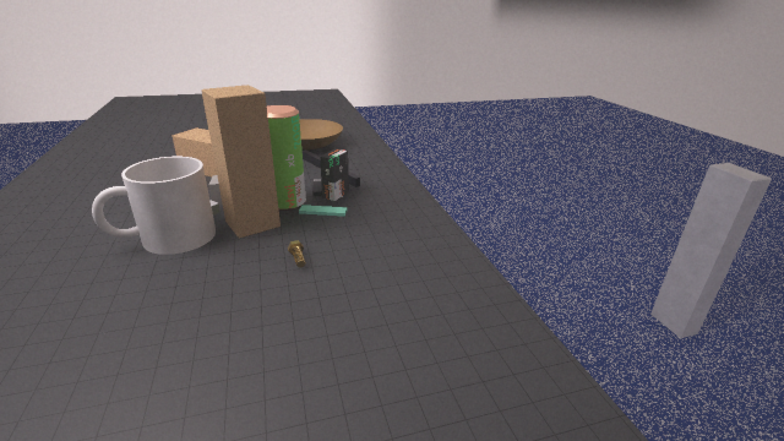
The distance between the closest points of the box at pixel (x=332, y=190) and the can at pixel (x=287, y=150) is 25 mm.
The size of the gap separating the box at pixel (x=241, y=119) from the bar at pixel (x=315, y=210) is 35 mm.
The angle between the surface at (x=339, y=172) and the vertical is 0 degrees.
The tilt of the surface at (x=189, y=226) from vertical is 0 degrees.
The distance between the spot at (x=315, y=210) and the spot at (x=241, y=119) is 162 mm.
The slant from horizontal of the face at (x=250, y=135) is 90 degrees.
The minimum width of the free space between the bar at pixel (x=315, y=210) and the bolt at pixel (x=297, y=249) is 92 mm.
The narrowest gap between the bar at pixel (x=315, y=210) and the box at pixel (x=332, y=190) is 26 mm.
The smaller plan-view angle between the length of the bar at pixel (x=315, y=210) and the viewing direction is 86 degrees.
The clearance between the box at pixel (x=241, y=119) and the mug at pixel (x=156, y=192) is 16 mm.
